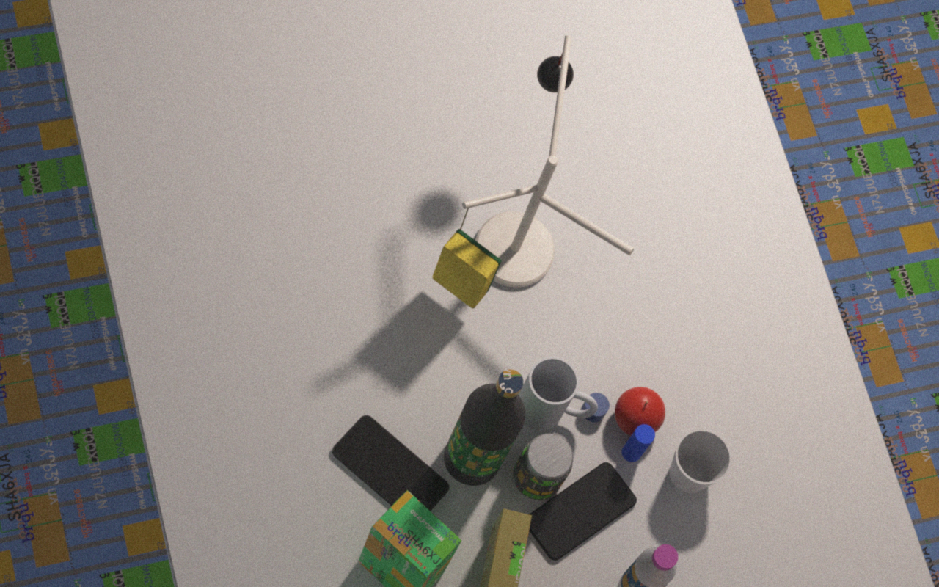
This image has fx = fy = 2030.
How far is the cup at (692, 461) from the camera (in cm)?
266.4
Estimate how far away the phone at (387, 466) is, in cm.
264.8
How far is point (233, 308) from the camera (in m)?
2.684
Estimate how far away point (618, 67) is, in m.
2.910
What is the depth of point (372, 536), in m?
2.456
